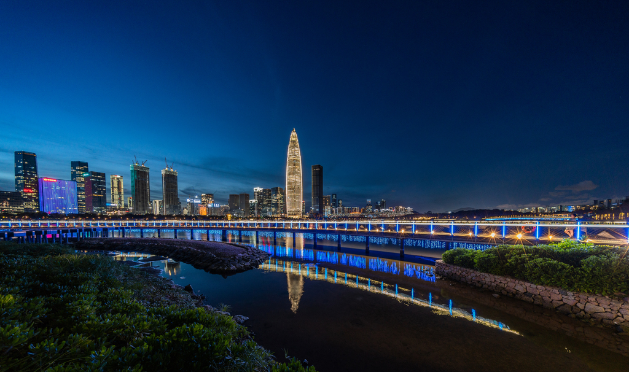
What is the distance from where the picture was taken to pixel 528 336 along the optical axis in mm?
10406

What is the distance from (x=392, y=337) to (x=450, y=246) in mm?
29551

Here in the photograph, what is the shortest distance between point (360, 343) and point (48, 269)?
1330 centimetres

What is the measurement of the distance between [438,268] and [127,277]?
23695 millimetres

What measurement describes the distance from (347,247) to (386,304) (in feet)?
83.9

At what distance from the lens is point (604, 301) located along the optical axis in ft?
35.7

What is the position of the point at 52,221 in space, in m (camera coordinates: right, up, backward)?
(-55.00, -7.54, -46.12)

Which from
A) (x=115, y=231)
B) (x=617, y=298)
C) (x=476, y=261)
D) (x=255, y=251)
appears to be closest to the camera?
(x=617, y=298)

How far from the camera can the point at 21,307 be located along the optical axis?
4594 mm

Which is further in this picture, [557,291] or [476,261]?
[476,261]

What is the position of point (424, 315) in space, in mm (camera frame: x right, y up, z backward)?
(6335, -7471, -12695)

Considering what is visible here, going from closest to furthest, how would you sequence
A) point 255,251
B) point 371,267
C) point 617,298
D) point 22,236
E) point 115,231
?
1. point 617,298
2. point 371,267
3. point 255,251
4. point 22,236
5. point 115,231

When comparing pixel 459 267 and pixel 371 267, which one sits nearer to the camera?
pixel 459 267

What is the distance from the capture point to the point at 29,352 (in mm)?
3246

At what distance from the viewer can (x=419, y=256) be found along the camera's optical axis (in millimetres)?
29891

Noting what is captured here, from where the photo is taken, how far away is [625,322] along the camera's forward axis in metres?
10.3

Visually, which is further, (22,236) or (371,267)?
(22,236)

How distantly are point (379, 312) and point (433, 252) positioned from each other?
28.6m

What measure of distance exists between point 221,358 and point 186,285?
15.9 m

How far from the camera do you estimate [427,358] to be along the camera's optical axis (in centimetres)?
915

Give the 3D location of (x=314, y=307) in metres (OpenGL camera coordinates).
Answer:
(0.02, -7.77, -14.00)

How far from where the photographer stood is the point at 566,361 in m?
8.79

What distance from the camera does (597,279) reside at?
11172 mm
